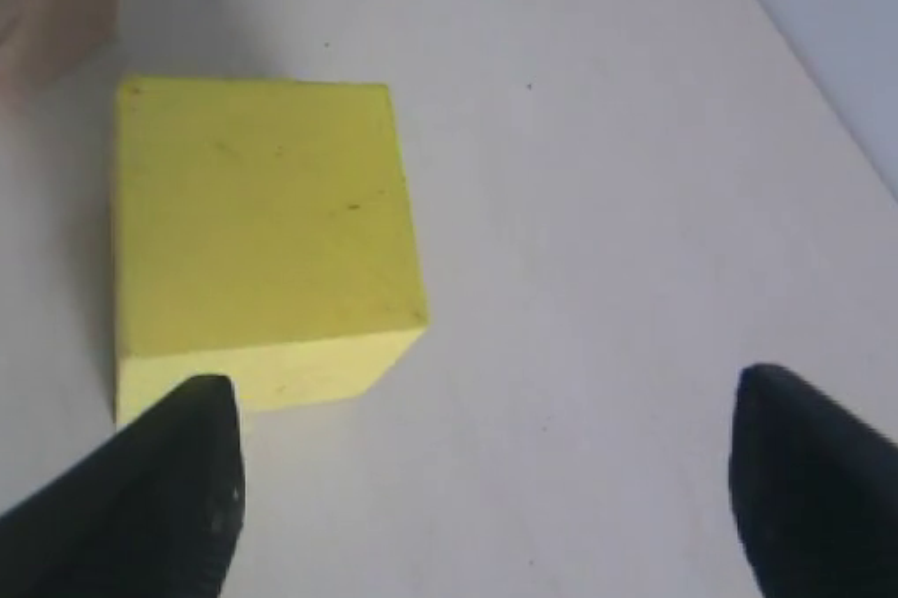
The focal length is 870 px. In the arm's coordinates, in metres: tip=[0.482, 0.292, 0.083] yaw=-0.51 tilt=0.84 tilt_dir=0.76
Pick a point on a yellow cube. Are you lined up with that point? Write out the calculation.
Yellow cube: pixel (261, 226)
Going straight down, the gripper lands at: (331, 510)
Gap right in the picture ~ -0.029 m
Gap up in the picture ~ 0.047 m
Picture right, in the arm's axes = (cos(yaw), sin(yaw)) = (cos(-0.51), sin(-0.51)) = (0.873, -0.488)
Picture up, in the arm's axes = (-sin(yaw), cos(yaw)) = (0.488, 0.873)
Move = gap right * picture right + gap up * picture up = -0.029 * (0.873, -0.488) + 0.047 * (0.488, 0.873) = (-0.002, 0.055) m
Target = tip + move = (0.482, 0.292) + (-0.002, 0.055) = (0.480, 0.347) m
Distance to move = sqrt((-0.002)**2 + 0.055**2) = 0.055 m
Lined up (within 0.02 m)? 0.055 >= 0.02, so no
